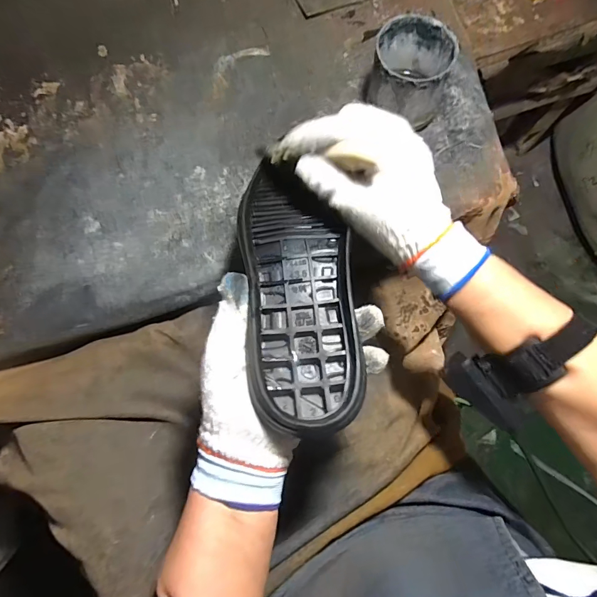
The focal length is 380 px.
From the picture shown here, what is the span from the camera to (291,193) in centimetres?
36.0

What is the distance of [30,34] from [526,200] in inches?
45.15

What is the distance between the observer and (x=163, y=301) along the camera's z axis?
0.445 metres

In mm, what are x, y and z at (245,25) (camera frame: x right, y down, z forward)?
(-76, -393, 550)

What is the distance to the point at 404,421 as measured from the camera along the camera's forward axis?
452 mm

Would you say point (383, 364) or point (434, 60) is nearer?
point (383, 364)

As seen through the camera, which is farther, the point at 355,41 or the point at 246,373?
the point at 355,41

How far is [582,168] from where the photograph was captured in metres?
0.863

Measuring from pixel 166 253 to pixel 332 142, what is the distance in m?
0.250

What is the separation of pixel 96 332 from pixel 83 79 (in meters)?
0.359

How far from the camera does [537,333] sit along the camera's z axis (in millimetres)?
285

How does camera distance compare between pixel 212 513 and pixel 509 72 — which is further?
pixel 509 72

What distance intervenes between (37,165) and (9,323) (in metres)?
0.205

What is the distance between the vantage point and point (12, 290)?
43.8cm

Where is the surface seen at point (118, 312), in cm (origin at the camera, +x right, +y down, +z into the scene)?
(-20.6, 1.6, 43.9)

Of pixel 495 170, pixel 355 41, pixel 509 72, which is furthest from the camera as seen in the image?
pixel 509 72

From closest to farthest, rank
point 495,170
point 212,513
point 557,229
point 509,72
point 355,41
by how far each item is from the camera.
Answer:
point 212,513 < point 495,170 < point 355,41 < point 509,72 < point 557,229

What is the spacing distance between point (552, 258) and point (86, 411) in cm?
109.1

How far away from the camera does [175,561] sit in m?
0.263

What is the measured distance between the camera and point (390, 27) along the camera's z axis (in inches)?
17.11

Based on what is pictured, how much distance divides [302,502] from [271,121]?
1.516ft

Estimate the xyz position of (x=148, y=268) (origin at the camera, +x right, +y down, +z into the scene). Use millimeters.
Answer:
(-175, -36, 448)

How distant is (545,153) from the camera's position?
43.68 inches
